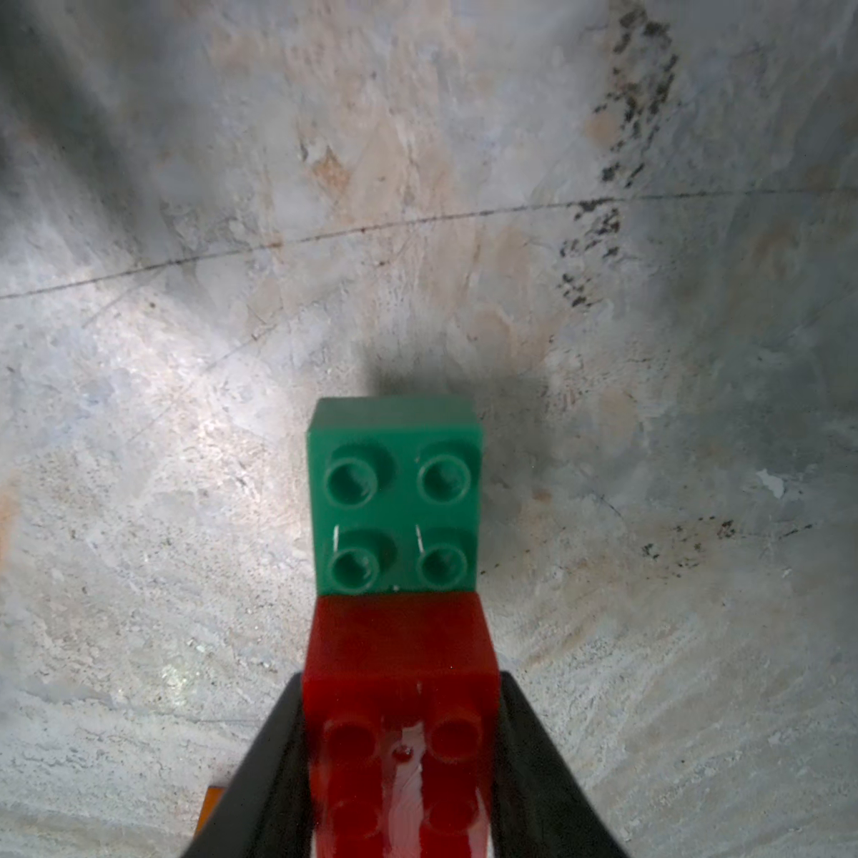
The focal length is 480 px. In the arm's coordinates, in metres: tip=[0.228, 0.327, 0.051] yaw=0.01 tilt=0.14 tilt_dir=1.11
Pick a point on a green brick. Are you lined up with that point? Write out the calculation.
Green brick: pixel (395, 497)
Spot straight below the gripper: (391, 700)
Offset right in the picture ≈ 0.000 m
Offset up in the picture ≈ 0.039 m
Picture right, in the arm's axes = (cos(yaw), sin(yaw)) = (cos(0.01), sin(0.01)) = (1.000, 0.010)
Picture up, in the arm's axes = (-sin(yaw), cos(yaw)) = (-0.010, 1.000)
Move = offset right · picture right + offset up · picture up = 0.000 · (1.000, 0.010) + 0.039 · (-0.010, 1.000) = (0.000, 0.039) m
New position = tip + move = (0.228, 0.327) + (0.000, 0.039) = (0.228, 0.366) m
Distance to move = √(0.000² + 0.039²) = 0.039 m
Lined up (within 0.02 m)? 0.039 ≥ 0.02, so no
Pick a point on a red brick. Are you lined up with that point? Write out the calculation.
Red brick: pixel (397, 646)
Spot straight below the gripper: (391, 700)
Offset right in the picture ≈ 0.000 m
Offset up in the picture ≈ 0.019 m
Picture right, in the arm's axes = (cos(yaw), sin(yaw)) = (cos(0.01), sin(0.01)) = (1.000, 0.010)
Picture up, in the arm's axes = (-sin(yaw), cos(yaw)) = (-0.010, 1.000)
Move = offset right · picture right + offset up · picture up = 0.000 · (1.000, 0.010) + 0.019 · (-0.010, 1.000) = (0.000, 0.019) m
New position = tip + move = (0.228, 0.327) + (0.000, 0.019) = (0.228, 0.346) m
Distance to move = √(0.000² + 0.019²) = 0.019 m
Lined up (within 0.02 m)? 0.019 < 0.02, so yes
